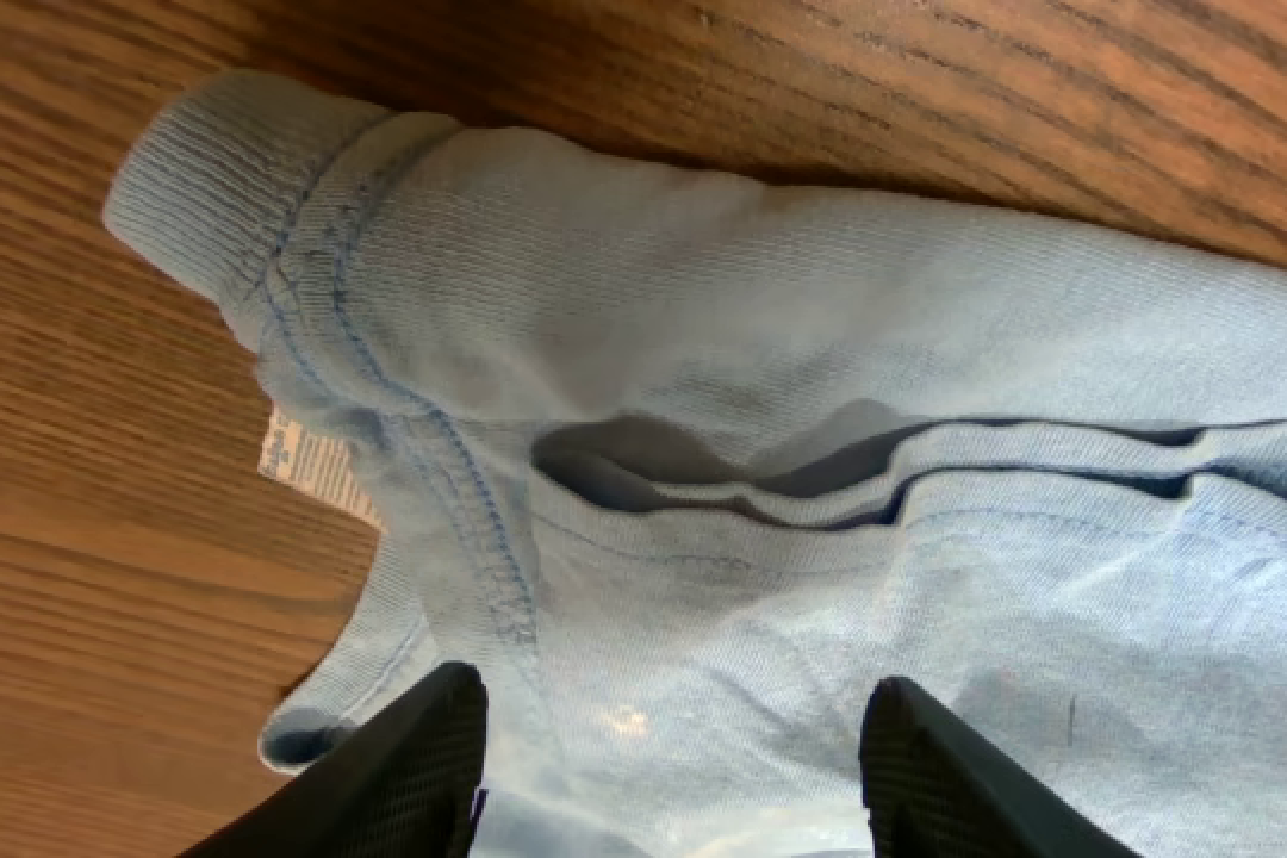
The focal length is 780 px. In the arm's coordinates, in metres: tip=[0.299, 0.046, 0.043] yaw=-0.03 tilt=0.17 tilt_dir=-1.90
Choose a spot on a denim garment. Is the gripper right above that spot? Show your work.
Denim garment: pixel (801, 442)
Spot straight below the gripper: (688, 472)
Gap right in the image ≈ 0.019 m
Gap up in the image ≈ 0.009 m
Image right, in the arm's axes = (cos(yaw), sin(yaw)) = (cos(-0.03), sin(-0.03)) = (1.000, -0.030)
Image up, in the arm's axes = (-sin(yaw), cos(yaw)) = (0.030, 1.000)
Move = gap right × image right + gap up × image up = 0.019 × (1.000, -0.030) + 0.009 × (0.030, 1.000) = (0.019, 0.008) m
Target = tip + move = (0.299, 0.046) + (0.019, 0.008) = (0.318, 0.054) m
Distance to move = √(0.019² + 0.008²) = 0.021 m
Lined up (within 0.02 m)? 0.021 ≥ 0.02, so no
